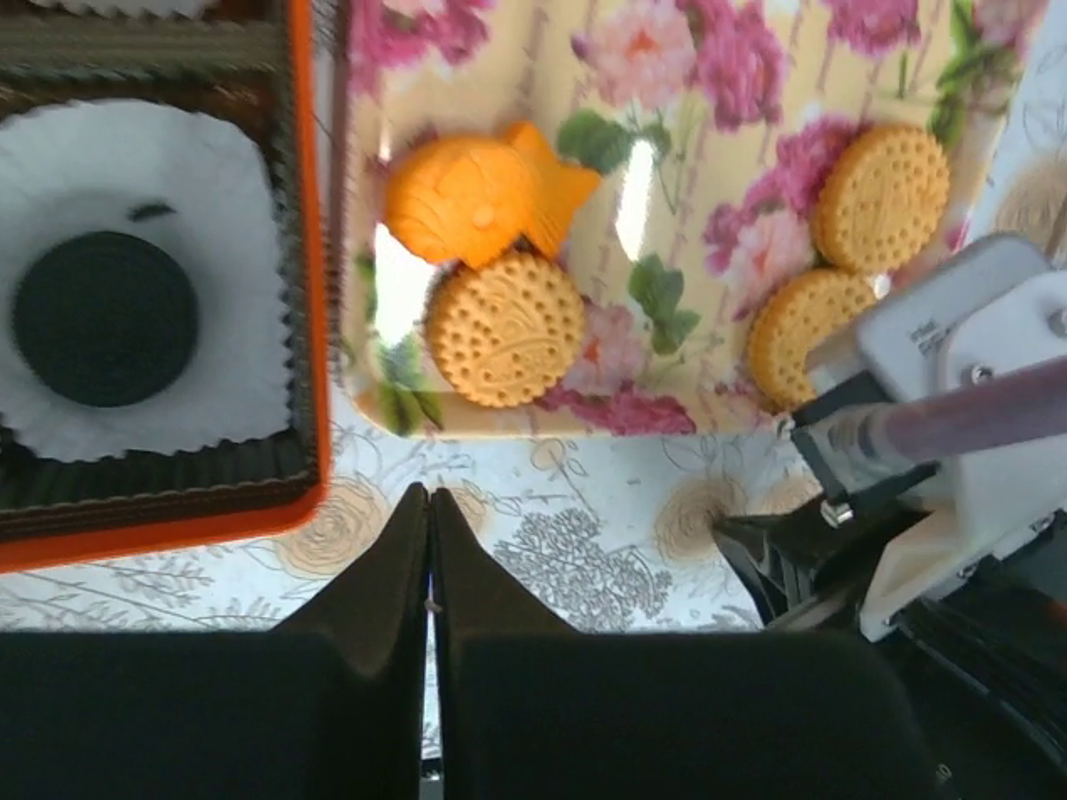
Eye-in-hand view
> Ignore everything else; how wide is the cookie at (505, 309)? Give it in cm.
I'd put it at 4.8 centimetres.
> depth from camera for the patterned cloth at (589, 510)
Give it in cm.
27.0 centimetres or so.
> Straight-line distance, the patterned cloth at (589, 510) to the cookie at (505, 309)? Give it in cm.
They're about 9.5 centimetres apart.
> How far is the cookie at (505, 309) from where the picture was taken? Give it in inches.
8.4 inches from the camera.
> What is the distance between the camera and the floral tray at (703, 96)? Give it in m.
Approximately 0.215 metres.
